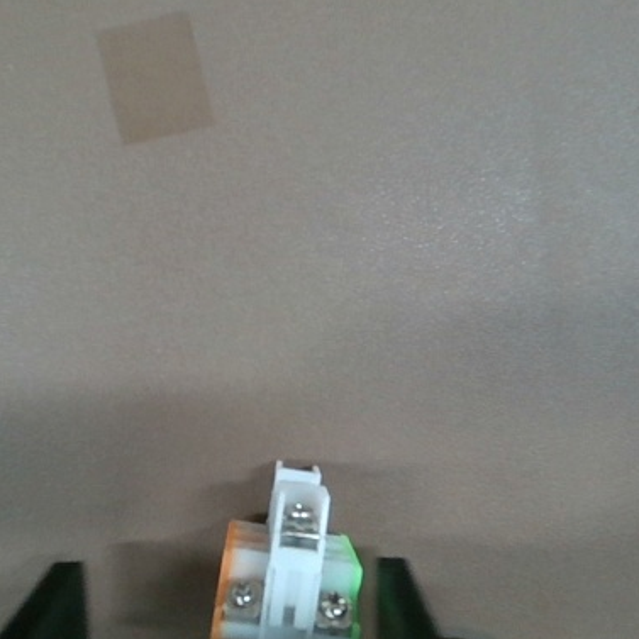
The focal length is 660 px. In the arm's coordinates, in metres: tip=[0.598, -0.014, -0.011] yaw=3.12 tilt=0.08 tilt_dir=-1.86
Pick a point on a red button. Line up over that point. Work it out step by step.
Red button: pixel (283, 638)
Spot straight below the gripper: (231, 588)
Offset right in the picture ~ 0.012 m
Offset up in the picture ~ 0.001 m
Picture right, in the arm's axes = (cos(yaw), sin(yaw)) = (cos(3.12), sin(3.12)) = (-1.000, 0.022)
Picture up, in the arm's axes = (-sin(yaw), cos(yaw)) = (-0.022, -1.000)
Move = offset right * picture right + offset up * picture up = 0.012 * (-1.000, 0.022) + 0.001 * (-0.022, -1.000) = (-0.012, -0.001) m
Target = tip + move = (0.598, -0.014) + (-0.012, -0.001) = (0.586, -0.015) m
Length of the move = sqrt((-0.012)**2 + (-0.001)**2) = 0.012 m
Lined up before the move (within 0.02 m)? 0.012 < 0.02, so yes
